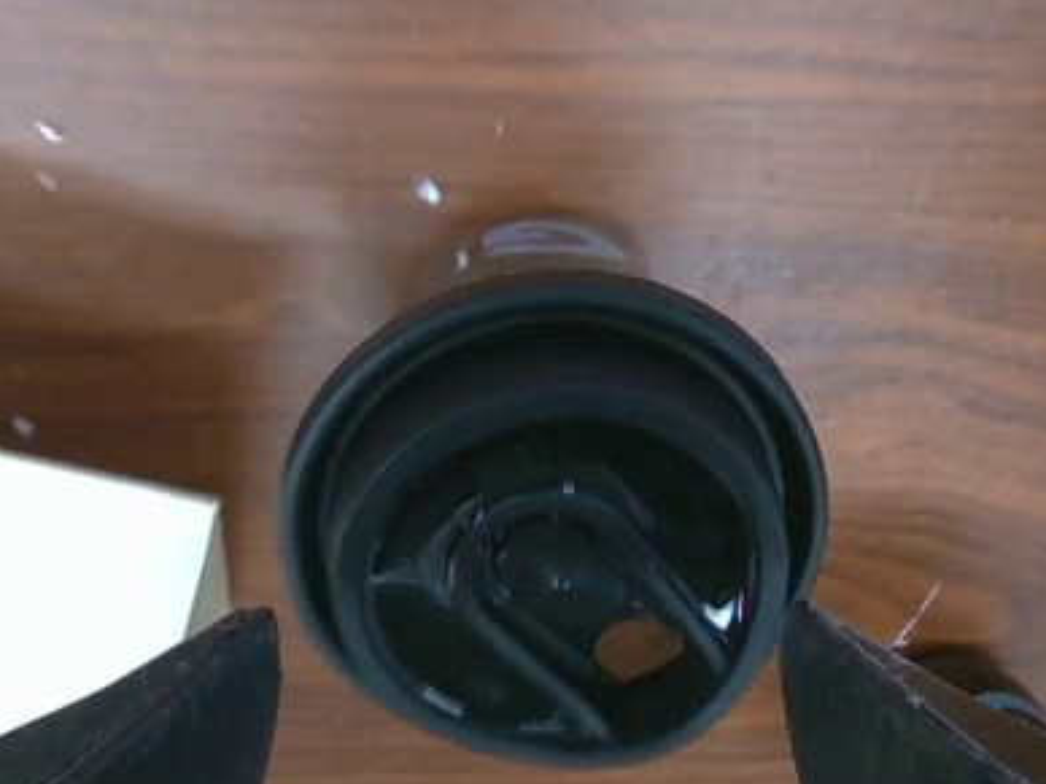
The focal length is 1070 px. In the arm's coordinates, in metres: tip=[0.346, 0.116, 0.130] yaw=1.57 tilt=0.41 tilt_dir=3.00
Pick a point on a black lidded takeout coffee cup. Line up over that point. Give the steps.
Black lidded takeout coffee cup: pixel (556, 513)
Where the gripper would land: (521, 559)
Gap right in the picture ≈ 0.005 m
Gap up in the picture ≈ 0.008 m
Picture right, in the arm's axes = (cos(yaw), sin(yaw)) = (cos(1.57), sin(1.57)) = (0.001, 1.000)
Picture up, in the arm's axes = (-sin(yaw), cos(yaw)) = (-1.000, 0.001)
Move = gap right · picture right + gap up · picture up = 0.005 · (0.001, 1.000) + 0.008 · (-1.000, 0.001) = (-0.008, 0.005) m
Goal = tip + move = (0.346, 0.116) + (-0.008, 0.005) = (0.338, 0.121) m
Length of the move = √((-0.008)² + 0.005²) = 0.009 m
Already lined up (within 0.02 m)? 0.009 < 0.02, so yes
